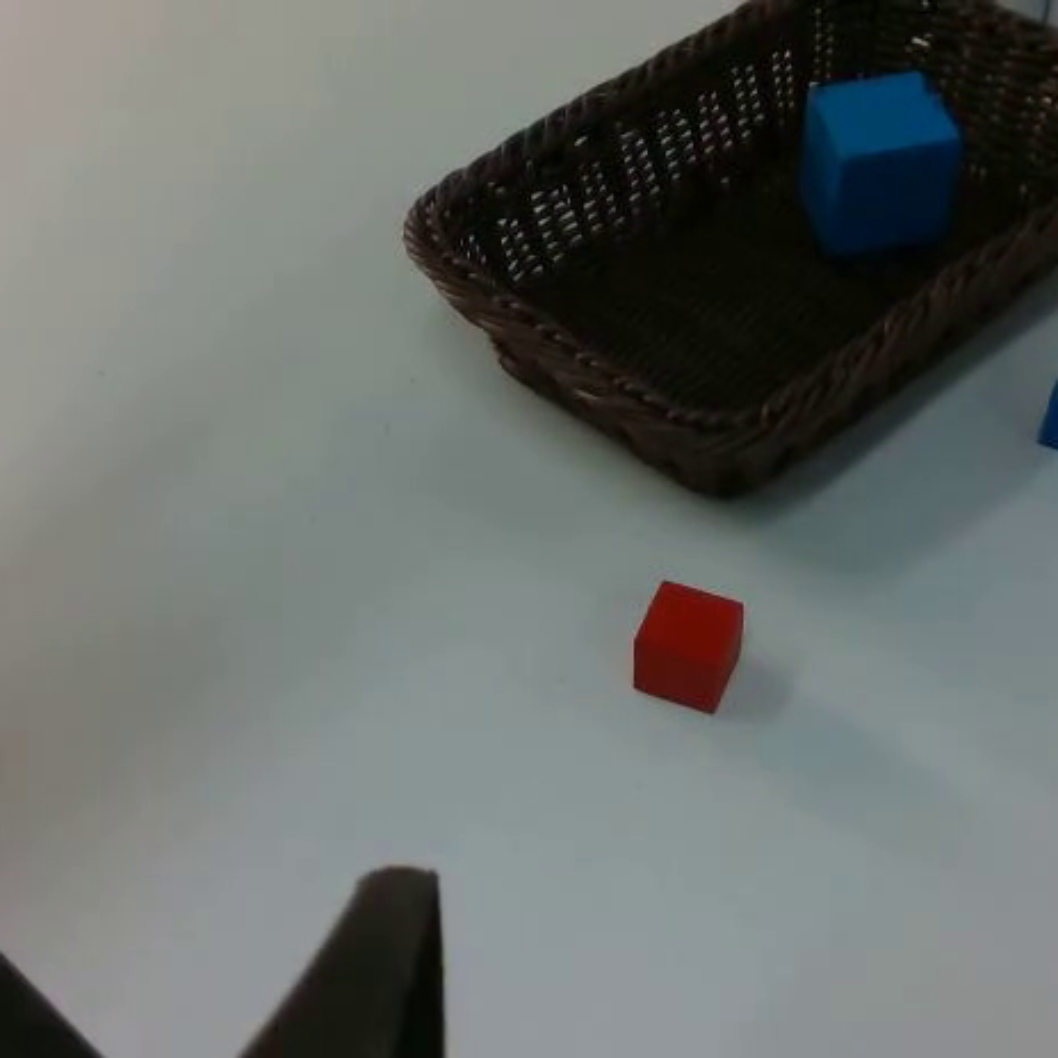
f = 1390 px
Locate the red block with one point. Format: JSON
Answer:
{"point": [689, 646]}
Give the pixel coordinates of the basket. Format: JSON
Answer:
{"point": [571, 377]}
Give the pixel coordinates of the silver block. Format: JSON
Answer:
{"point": null}
